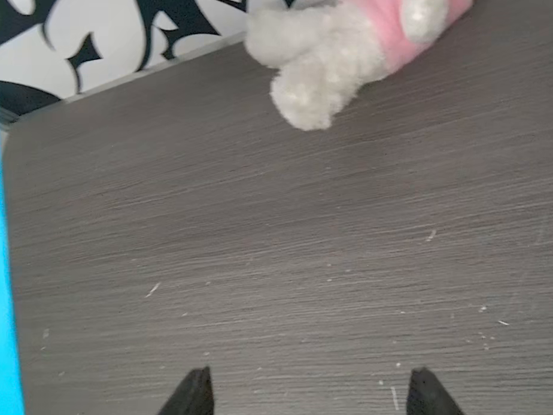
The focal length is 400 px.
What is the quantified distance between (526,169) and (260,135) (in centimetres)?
30.8

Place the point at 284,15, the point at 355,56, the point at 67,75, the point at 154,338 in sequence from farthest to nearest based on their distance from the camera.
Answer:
the point at 67,75 → the point at 154,338 → the point at 284,15 → the point at 355,56

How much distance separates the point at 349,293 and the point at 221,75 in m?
0.360

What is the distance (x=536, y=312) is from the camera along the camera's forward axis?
315mm

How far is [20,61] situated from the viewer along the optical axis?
0.707 m

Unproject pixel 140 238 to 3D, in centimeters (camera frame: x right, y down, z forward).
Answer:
(-17.9, 3.5, 56.9)

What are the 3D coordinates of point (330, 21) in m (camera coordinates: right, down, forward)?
(0.057, -0.184, 0.403)

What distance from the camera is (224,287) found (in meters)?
0.478

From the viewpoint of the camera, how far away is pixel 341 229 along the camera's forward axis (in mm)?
421

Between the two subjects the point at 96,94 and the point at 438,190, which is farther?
the point at 96,94

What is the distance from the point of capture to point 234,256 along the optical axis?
48.3cm

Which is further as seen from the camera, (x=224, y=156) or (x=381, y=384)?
(x=224, y=156)

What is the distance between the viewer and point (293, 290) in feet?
1.416

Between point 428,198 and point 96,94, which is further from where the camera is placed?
point 96,94

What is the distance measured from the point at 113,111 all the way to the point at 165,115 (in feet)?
0.430

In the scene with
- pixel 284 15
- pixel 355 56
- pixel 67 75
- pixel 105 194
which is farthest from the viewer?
pixel 67 75

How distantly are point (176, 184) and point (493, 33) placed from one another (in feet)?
1.407

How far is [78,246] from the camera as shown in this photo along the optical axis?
63.3 cm

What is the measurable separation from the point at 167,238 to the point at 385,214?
29.0 centimetres

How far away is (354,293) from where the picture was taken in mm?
397

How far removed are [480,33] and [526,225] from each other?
200 millimetres

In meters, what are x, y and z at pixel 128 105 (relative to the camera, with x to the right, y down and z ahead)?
(-0.245, -0.163, 0.690)

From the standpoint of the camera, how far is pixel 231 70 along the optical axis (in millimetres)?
584
